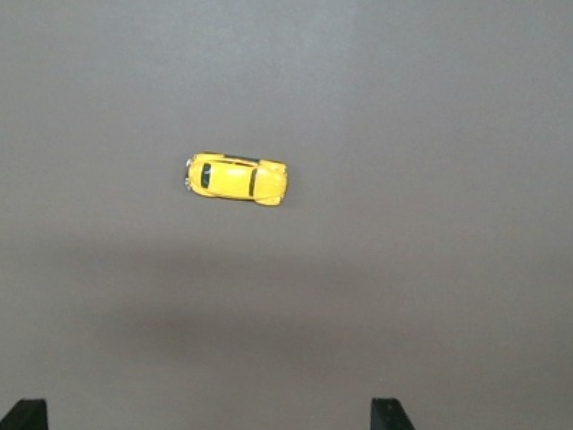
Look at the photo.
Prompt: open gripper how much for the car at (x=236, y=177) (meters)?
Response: 0.045 meters

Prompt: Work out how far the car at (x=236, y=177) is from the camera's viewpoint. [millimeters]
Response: 573 millimeters

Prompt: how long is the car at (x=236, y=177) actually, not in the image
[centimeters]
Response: 10.9 centimeters

